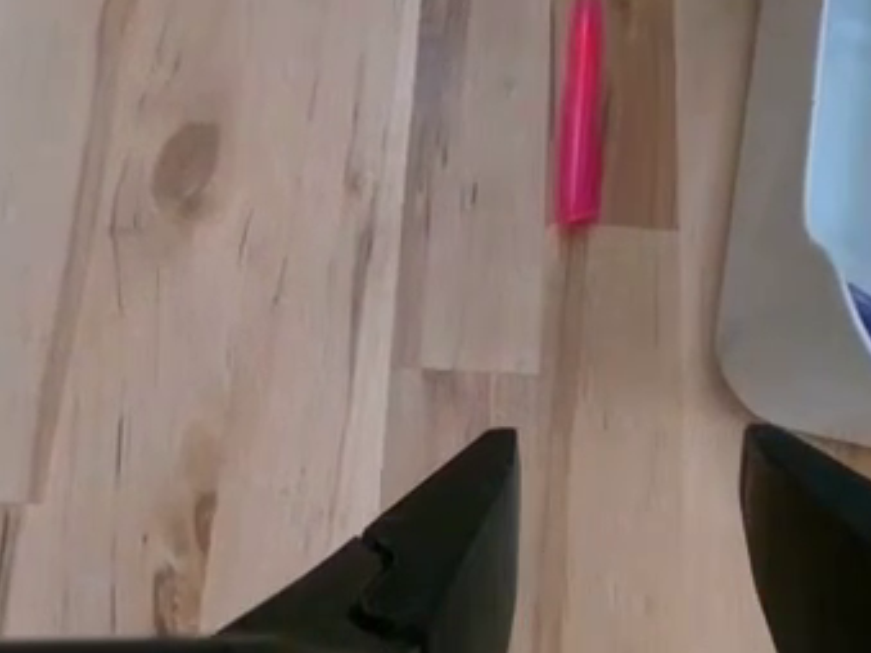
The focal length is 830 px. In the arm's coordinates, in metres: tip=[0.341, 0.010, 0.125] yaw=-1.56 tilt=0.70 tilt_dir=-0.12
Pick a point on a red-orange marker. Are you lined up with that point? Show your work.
Red-orange marker: at (581, 111)
Going straight down, the gripper lands at: (546, 539)
Offset right in the picture ≈ 0.009 m
Offset up in the picture ≈ 0.135 m
Picture right, in the arm's axes = (cos(yaw), sin(yaw)) = (cos(-1.56), sin(-1.56)) = (0.011, -1.000)
Picture up, in the arm's axes = (-sin(yaw), cos(yaw)) = (1.000, 0.011)
Move = offset right × picture right + offset up × picture up = 0.009 × (0.011, -1.000) + 0.135 × (1.000, 0.011) = (0.135, -0.008) m
Target = tip + move = (0.341, 0.010) + (0.135, -0.008) = (0.476, 0.002) m
Distance to move = √(0.135² + (-0.008)²) = 0.135 m
Lined up (within 0.02 m)? 0.135 ≥ 0.02, so no
